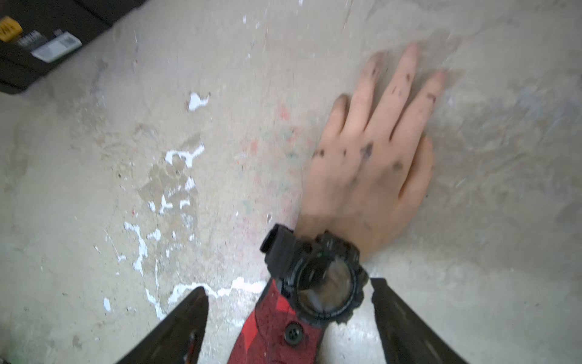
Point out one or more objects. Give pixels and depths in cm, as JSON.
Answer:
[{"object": "watch", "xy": [324, 281], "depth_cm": 12.9}]

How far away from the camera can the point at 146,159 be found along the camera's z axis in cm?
27.8

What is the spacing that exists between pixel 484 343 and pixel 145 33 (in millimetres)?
508

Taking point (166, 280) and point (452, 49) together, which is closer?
point (452, 49)

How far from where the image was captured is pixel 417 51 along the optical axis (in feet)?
0.547

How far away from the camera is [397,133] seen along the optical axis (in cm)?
14.9

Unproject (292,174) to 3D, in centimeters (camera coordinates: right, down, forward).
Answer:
(0.4, -0.7, 20.8)

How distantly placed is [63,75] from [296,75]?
0.453 meters

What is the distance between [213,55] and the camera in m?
0.261

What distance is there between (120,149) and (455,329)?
42.5 cm

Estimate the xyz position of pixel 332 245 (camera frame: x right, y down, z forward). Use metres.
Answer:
(0.027, 0.037, 0.129)

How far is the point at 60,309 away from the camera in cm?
30.0

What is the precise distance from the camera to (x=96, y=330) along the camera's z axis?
0.890ft

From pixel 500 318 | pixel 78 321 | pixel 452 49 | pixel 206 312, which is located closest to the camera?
pixel 206 312

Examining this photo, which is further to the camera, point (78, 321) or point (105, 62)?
point (105, 62)

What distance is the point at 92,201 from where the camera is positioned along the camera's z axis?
305 mm

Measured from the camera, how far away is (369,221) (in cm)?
14.7

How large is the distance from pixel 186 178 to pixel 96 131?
0.665ft
